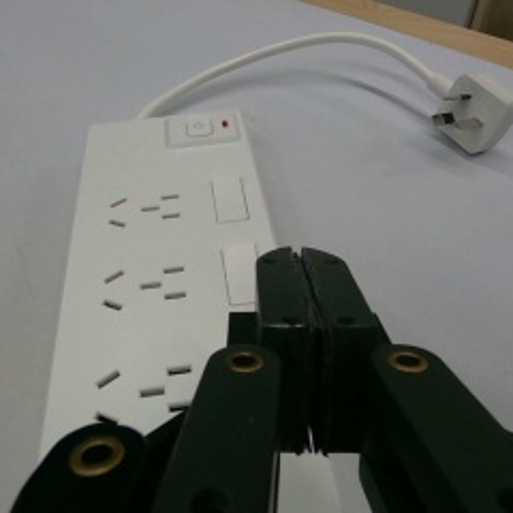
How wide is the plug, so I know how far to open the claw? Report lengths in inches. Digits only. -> 1.4
